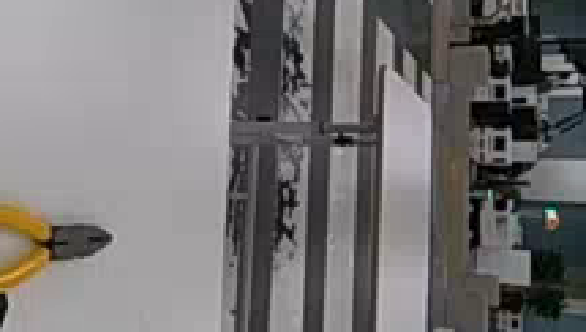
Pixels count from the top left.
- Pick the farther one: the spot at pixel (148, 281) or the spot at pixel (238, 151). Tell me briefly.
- The spot at pixel (238, 151) is further away.
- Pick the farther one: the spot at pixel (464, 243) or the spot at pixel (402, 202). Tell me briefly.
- The spot at pixel (464, 243) is further away.
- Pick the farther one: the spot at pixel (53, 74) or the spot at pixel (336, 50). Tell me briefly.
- The spot at pixel (336, 50) is further away.
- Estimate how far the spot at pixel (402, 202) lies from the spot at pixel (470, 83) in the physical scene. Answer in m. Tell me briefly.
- Estimated: 5.3 m.
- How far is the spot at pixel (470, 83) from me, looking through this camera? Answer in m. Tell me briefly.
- Around 6.3 m.
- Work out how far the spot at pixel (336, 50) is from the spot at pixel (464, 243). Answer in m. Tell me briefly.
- The distance is about 4.4 m.
